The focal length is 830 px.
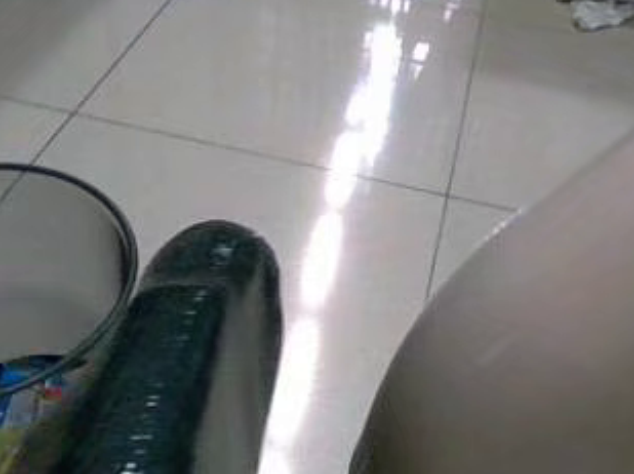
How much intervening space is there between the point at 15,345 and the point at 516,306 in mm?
817

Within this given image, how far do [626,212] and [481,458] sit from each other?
25 millimetres

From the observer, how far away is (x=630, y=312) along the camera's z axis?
61 mm

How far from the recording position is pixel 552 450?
69 mm

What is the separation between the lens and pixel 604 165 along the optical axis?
66 millimetres

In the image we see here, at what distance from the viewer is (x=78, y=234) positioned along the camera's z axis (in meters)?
0.71

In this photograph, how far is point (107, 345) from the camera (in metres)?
0.07

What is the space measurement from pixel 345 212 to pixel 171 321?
0.98 meters

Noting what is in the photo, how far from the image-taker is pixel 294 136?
1151mm

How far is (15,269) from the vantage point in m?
0.76

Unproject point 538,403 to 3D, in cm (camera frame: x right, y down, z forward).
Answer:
(1.8, 1.4, 6.7)

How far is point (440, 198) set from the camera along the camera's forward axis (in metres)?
1.08

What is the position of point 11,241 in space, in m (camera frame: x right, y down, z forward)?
(-0.260, 0.003, 0.740)

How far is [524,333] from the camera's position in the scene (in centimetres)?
6.6

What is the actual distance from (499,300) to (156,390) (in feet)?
0.09

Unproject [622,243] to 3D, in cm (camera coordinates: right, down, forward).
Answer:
(2.3, 0.1, 6.1)
